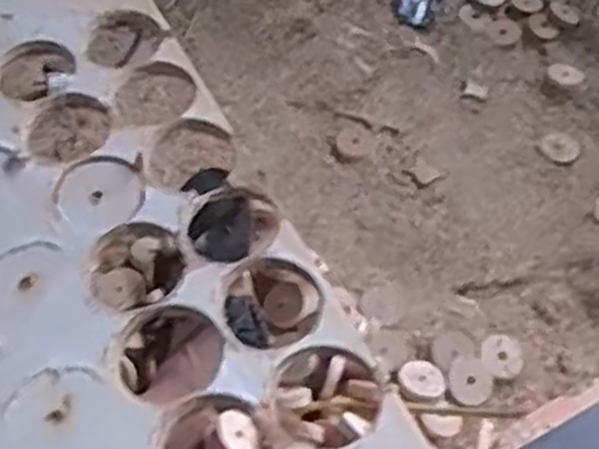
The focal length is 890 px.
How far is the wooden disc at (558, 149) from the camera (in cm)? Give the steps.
Edges: (536, 146), (580, 146)
Real size ≈ 6.2 cm
Size in pixels = 580 − 536 = 44 px
Distance = focal length × real size ÷ size in pixels = 890 × 6.2 ÷ 44 = 125.4 cm
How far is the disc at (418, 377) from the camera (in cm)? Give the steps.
Edges: (397, 380), (445, 380)
Real size ≈ 5.3 cm
Size in pixels = 445 − 397 = 48 px
Distance = focal length × real size ÷ size in pixels = 890 × 5.3 ÷ 48 = 98.3 cm
